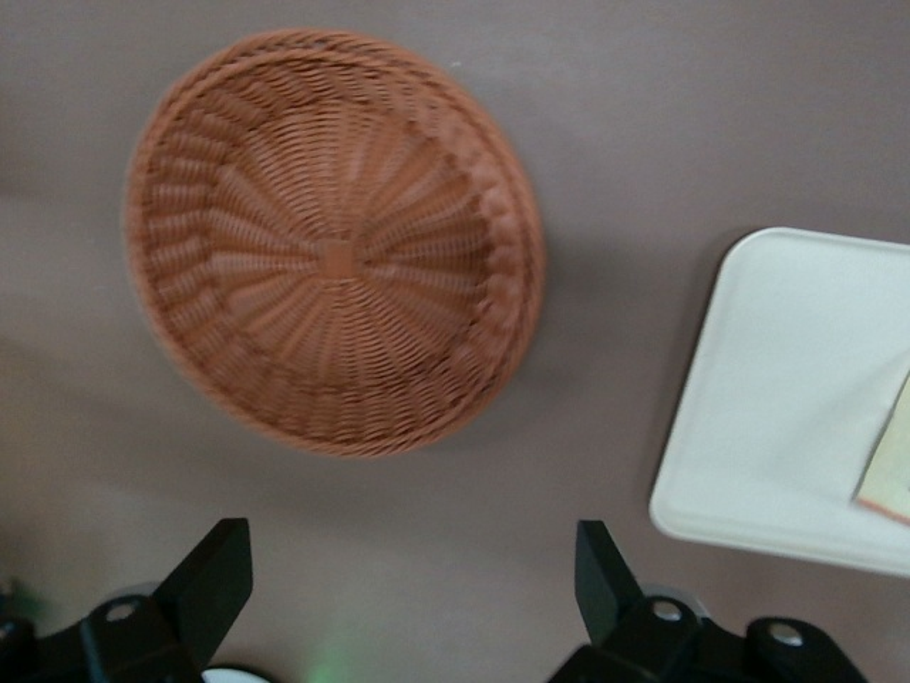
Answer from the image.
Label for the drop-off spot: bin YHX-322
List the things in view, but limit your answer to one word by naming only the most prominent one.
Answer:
Basket
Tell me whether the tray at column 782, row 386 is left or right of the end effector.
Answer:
right
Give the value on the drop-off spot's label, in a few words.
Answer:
Bin YHX-322
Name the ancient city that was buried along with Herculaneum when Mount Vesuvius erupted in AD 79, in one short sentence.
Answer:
The city was Pompeii.
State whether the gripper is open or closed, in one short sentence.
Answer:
The gripper is open.
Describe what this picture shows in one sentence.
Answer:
A round, empty woven basket sits on a grey-brown surface beside a white tray holding a pale yellow item, with two black gripper fingers at the bottom edge.
